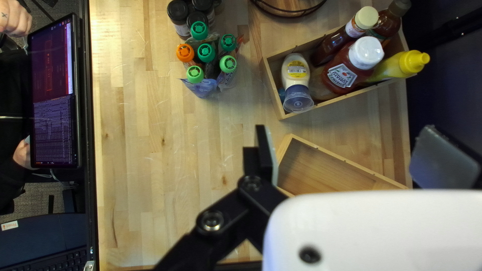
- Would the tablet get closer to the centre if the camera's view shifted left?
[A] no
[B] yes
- B
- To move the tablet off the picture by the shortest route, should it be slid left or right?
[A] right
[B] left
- B
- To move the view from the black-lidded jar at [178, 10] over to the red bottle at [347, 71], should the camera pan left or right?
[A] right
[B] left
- A
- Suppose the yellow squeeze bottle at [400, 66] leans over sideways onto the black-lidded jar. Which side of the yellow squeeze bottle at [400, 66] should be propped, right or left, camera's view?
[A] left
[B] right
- A
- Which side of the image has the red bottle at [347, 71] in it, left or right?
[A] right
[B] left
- A
